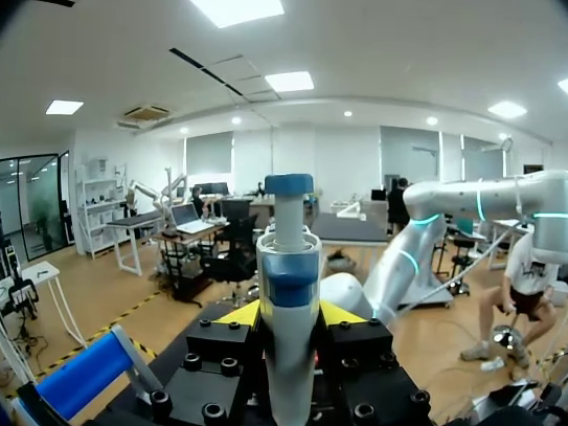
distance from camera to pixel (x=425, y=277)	6.7 ft
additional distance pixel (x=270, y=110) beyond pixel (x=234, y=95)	2.1 ft
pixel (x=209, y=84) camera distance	8.6 ft
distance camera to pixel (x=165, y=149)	17.4 ft
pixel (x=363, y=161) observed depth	16.0 ft
